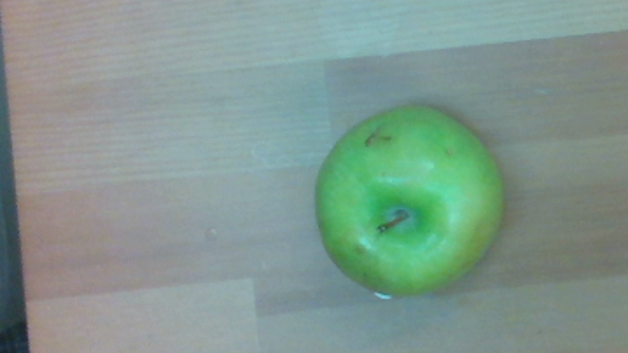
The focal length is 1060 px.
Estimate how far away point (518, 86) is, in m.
0.41
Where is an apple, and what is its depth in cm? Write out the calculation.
Pixel: (406, 186)
Edges: (341, 269), (474, 135)
Apparent span = sqrt((474 - 341)^2 + (269 - 135)^2) = 189 px
True span: about 6.7 cm
Distance from the camera = focal length * true span / apparent span = 1060 * 6.7 / 189 = 37.6 cm
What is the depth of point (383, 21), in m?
0.41
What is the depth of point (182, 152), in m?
0.41
